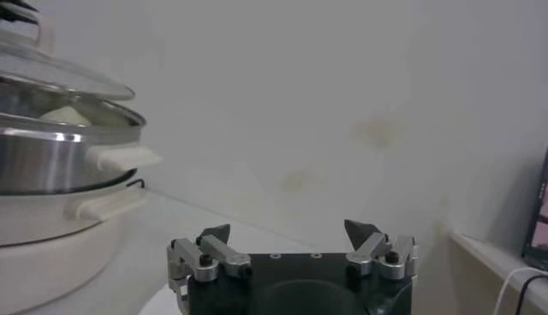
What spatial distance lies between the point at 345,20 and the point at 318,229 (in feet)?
1.635

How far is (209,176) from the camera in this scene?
2.317ft

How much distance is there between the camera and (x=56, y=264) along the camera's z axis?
0.311 metres

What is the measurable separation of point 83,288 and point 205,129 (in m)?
0.421

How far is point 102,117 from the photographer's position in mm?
472

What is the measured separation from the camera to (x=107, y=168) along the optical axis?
298 mm

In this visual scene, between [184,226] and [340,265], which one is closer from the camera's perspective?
[340,265]

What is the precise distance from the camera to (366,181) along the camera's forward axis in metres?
0.682

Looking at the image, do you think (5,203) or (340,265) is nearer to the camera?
(340,265)

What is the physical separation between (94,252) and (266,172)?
1.341 feet

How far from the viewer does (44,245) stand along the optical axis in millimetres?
291

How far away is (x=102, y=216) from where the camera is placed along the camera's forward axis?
0.999ft

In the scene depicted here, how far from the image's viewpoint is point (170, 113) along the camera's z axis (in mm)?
700

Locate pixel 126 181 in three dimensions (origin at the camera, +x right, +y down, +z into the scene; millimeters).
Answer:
(-195, 25, 366)

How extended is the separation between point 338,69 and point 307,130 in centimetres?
15.7

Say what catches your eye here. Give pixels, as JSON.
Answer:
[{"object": "cover", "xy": [61, 74]}]

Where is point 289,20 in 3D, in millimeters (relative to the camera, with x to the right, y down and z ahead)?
(32, -328, 651)

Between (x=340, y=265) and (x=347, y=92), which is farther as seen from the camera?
(x=347, y=92)
